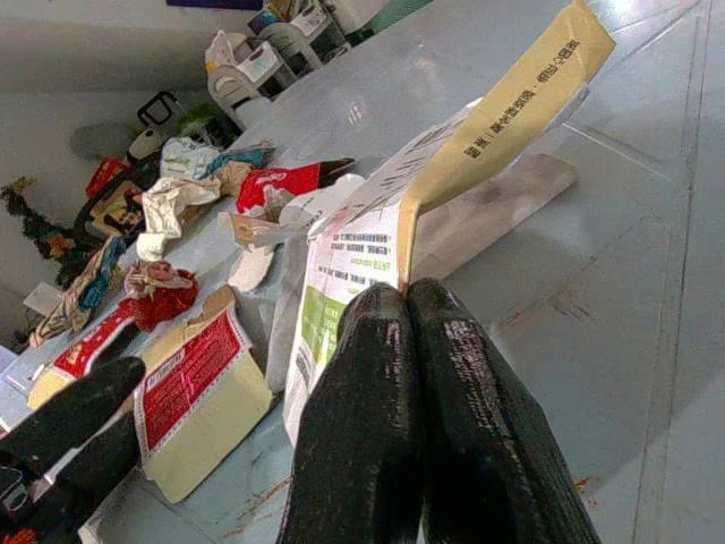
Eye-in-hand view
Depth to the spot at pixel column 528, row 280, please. 17.4 cm
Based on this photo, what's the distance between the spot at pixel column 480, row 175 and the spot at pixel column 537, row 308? 7.9 cm
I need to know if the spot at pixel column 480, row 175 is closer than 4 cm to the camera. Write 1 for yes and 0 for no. 0
